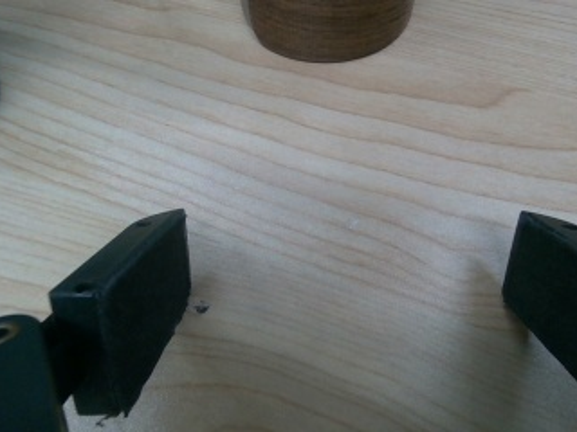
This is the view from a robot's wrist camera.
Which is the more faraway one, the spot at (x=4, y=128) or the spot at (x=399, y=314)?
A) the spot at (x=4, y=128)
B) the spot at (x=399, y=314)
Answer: A
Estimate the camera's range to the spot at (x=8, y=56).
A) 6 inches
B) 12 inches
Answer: A
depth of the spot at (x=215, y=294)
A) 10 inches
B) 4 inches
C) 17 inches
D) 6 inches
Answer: B
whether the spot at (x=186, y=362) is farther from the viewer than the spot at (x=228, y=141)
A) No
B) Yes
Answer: A
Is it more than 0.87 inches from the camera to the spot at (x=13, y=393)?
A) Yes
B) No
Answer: A
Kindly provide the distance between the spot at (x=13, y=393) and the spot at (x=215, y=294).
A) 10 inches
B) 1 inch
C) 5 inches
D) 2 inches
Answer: D
